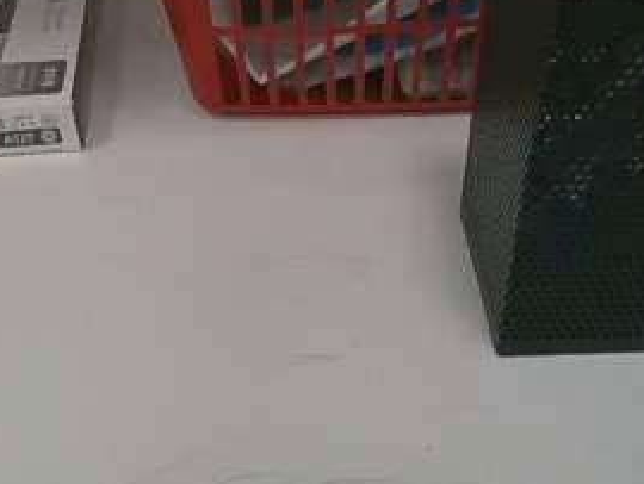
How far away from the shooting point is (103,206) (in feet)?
1.111

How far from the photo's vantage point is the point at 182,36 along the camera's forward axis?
1.172ft

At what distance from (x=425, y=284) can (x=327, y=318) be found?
0.035m

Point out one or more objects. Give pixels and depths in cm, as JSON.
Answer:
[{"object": "small white box", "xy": [15, 87], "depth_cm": 35.9}]

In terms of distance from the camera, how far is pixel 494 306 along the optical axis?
0.908 feet

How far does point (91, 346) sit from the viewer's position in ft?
0.925

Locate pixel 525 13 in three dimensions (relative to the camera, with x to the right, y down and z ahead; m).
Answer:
(0.049, -0.054, 0.235)

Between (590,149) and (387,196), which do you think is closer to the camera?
(590,149)

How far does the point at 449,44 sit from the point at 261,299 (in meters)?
0.126

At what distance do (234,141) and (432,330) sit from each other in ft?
0.413

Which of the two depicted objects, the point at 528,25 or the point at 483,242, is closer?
the point at 528,25

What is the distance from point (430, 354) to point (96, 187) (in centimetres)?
14.5

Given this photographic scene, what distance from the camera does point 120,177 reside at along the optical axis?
0.352m

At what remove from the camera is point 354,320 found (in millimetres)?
290

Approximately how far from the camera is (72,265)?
1.024 feet

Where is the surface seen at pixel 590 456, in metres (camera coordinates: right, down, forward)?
(0.072, 0.058, 0.248)

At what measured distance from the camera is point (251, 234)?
32.3 cm
